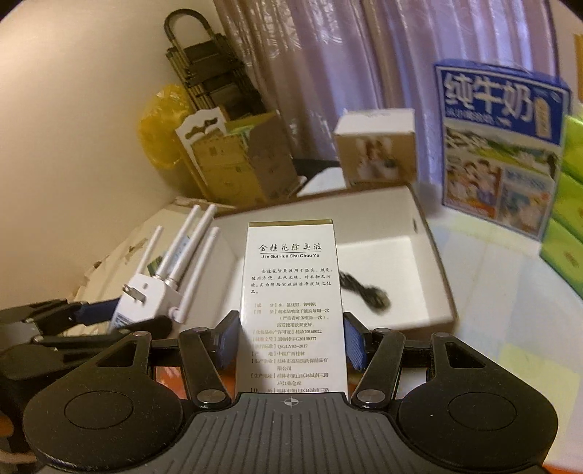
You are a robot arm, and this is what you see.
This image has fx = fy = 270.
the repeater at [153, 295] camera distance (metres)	0.19
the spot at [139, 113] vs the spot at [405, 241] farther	spot at [139, 113]
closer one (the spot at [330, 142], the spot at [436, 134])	spot at [436, 134]
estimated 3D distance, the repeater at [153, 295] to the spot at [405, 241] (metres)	0.40
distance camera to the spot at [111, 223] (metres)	1.39
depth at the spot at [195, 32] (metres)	1.33
